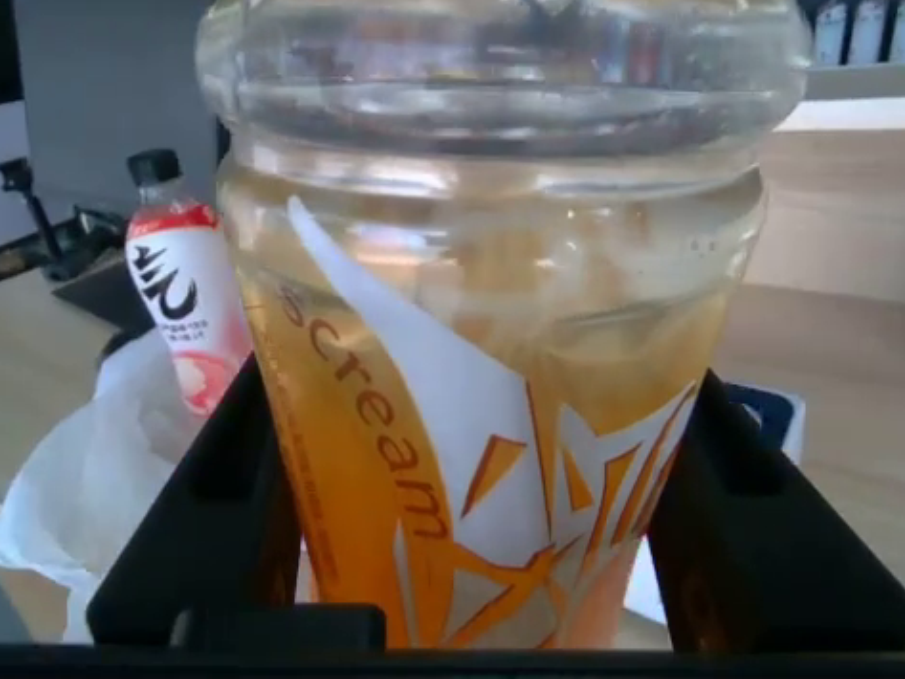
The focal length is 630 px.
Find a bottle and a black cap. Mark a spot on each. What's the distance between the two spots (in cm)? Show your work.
Bottle: at (178, 261), depth ≈ 35.5 cm
Black cap: at (152, 165), depth ≈ 35.7 cm
Difference across the image ≈ 5.8 cm
Depth difference = 35.7 - 35.5 = 0.2 cm
Distance = √(difference across the image² + depth difference²) = √(5.8² + 0.2²) = 5.8 cm
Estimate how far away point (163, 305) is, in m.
0.358
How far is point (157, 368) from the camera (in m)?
0.385
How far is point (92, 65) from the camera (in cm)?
60.8
